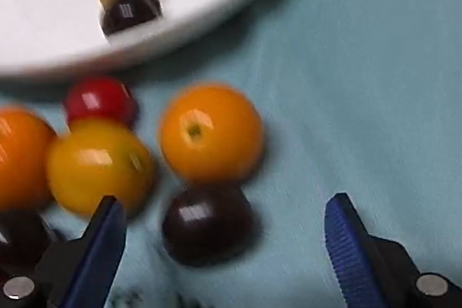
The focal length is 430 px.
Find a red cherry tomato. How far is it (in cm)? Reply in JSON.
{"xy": [93, 98], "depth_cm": 17.1}
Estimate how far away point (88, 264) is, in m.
0.086
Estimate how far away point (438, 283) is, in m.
0.073
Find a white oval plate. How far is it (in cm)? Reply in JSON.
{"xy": [16, 7], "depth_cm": 26.5}
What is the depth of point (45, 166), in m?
0.153
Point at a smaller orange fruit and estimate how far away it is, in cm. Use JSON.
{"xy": [212, 132], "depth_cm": 14.0}
